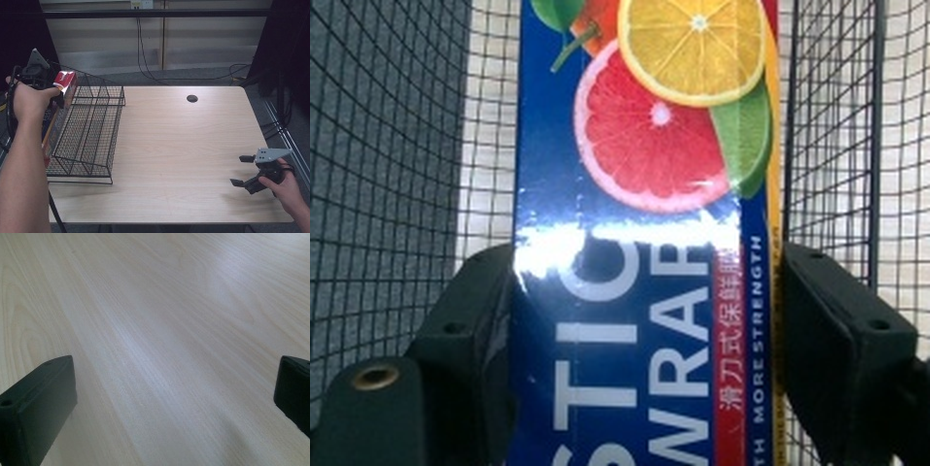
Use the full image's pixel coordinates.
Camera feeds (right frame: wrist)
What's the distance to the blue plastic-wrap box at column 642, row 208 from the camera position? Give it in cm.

8.9

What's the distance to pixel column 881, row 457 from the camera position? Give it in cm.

7.6

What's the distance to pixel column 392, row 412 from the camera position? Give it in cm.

5.8

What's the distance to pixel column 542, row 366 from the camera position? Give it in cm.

8.6

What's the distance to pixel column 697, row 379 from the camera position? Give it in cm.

8.5

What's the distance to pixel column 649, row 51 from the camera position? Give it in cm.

9.2

